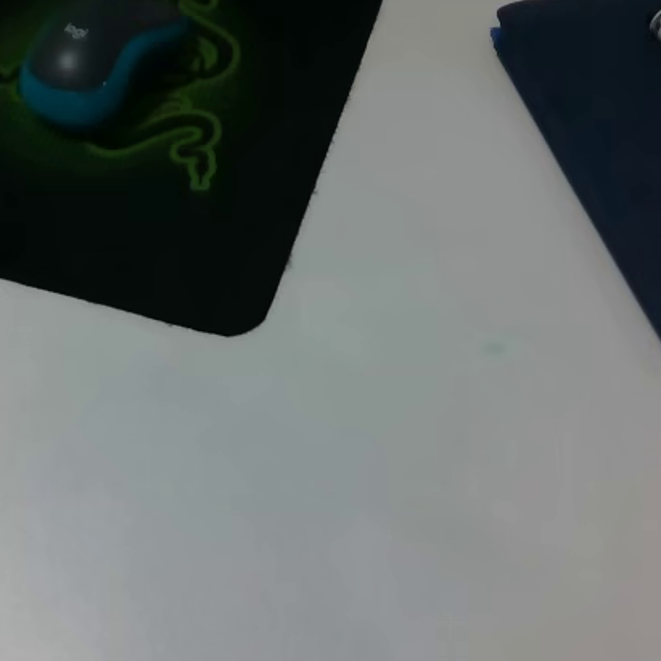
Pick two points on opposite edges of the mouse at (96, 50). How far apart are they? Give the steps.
Actual size ≈ 5.1 cm
Endpoints: (54, 12), (131, 83)
Apparent size = √((131 − 54)² + (83 − 12)²) = 105 px
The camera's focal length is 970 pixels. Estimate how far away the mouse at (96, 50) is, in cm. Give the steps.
Distance = focal length × actual size / apparent size = 970 × 5.1 / 105 = 47.1 cm
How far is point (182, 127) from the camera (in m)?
0.47
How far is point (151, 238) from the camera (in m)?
0.44
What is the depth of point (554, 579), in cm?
35.1
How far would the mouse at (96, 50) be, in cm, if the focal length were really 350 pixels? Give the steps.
Distance = focal length × actual size / apparent size = 350 × 5.1 / 105 = 17.0 cm
